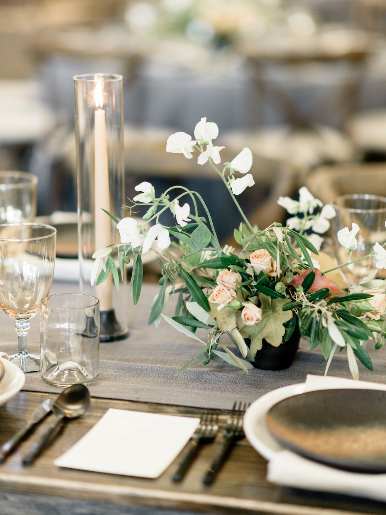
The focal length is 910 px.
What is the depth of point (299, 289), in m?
1.133
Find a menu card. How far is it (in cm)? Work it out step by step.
Pixel: (131, 444)
Edges: (55, 460), (194, 430)
Apparent span = √((194 - 55)² + (460 - 430)²) = 142 px
Actual span ≈ 16.0 cm
Depth = focal length · actual span / apparent span = 910 · 16.0 / 142 = 102.5 cm
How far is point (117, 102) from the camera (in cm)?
131.3
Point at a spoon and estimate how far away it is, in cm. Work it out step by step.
Pixel: (61, 411)
Edges: (24, 464), (84, 386)
Apparent span = √((84 - 24)² + (464 - 386)²) = 98 px
Actual span ≈ 11.6 cm
Depth = focal length · actual span / apparent span = 910 · 11.6 / 98 = 107.7 cm
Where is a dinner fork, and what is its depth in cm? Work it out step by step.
Pixel: (228, 440)
Edges: (207, 483), (244, 403)
Apparent span = √((244 - 207)² + (483 - 403)²) = 88 px
Actual span ≈ 10.0 cm
Depth = focal length · actual span / apparent span = 910 · 10.0 / 88 = 103.4 cm
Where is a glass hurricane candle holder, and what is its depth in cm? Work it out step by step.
Pixel: (100, 186)
Edges: (98, 73), (104, 341)
Apparent span = √((104 - 98)² + (341 - 73)²) = 268 px
Actual span ≈ 38.9 cm
Depth = focal length · actual span / apparent span = 910 · 38.9 / 268 = 132.1 cm
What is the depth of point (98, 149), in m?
1.313
